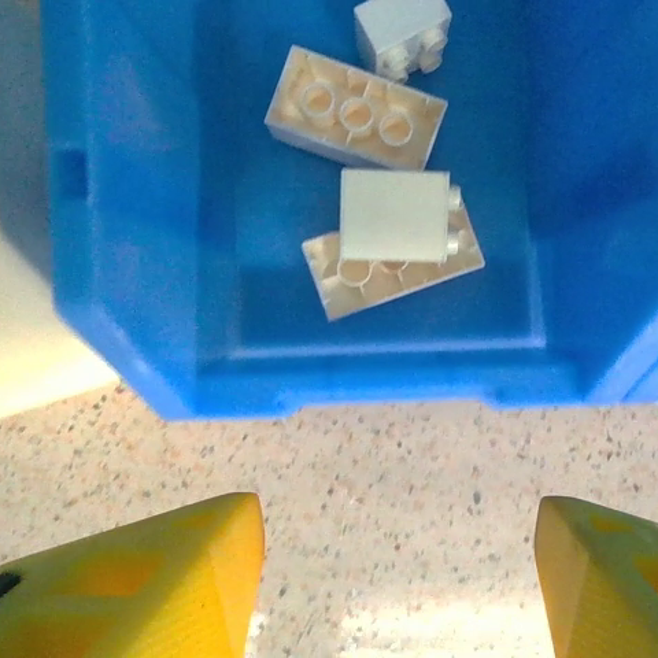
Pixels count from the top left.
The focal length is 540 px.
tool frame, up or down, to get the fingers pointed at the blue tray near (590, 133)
up
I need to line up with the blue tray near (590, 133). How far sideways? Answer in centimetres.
right 5.9 centimeters
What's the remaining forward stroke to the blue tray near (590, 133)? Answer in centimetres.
10.8 centimeters
